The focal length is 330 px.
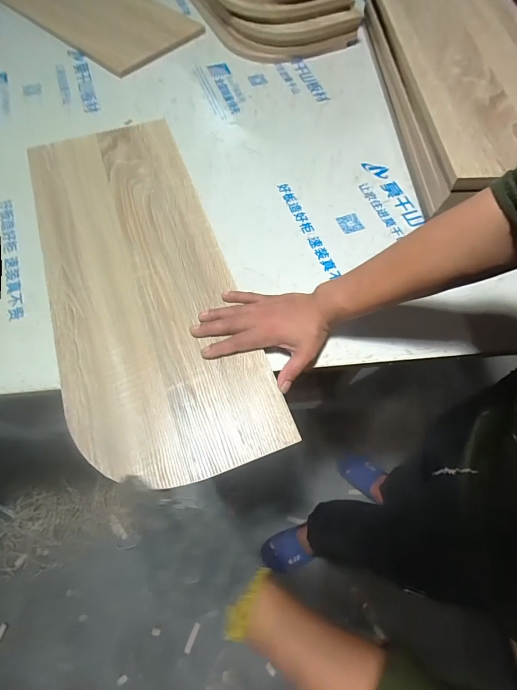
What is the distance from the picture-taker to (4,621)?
3.113 ft

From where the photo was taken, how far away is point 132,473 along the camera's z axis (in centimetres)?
34.2

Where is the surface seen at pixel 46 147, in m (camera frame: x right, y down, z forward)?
(-0.351, -0.327, 0.547)

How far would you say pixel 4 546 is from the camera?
1.022 metres

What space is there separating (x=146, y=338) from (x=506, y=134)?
551 mm

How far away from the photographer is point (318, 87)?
0.647m

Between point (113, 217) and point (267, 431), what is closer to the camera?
point (267, 431)

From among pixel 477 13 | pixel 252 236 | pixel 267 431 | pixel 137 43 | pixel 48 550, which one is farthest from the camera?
pixel 48 550

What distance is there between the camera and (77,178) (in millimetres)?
525

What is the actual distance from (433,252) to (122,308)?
0.361 m

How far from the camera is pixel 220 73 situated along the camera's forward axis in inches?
25.90

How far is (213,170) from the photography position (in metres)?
0.538

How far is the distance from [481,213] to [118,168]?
52.1 cm

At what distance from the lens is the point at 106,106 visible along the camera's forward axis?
0.611 m

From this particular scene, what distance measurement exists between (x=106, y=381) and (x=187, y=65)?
0.656 meters

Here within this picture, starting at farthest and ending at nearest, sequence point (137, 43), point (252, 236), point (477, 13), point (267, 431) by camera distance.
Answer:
1. point (137, 43)
2. point (477, 13)
3. point (252, 236)
4. point (267, 431)

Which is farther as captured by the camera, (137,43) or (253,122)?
(137,43)

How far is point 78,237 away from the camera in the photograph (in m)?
0.478

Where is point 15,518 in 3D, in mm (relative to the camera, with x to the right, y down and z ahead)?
(-774, 552, 1050)

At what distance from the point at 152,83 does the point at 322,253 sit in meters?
0.494

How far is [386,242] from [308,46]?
50.2cm

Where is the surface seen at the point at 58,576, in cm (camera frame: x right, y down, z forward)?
(-60.0, 69.7, 99.2)

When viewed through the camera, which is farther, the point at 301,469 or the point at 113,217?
the point at 301,469
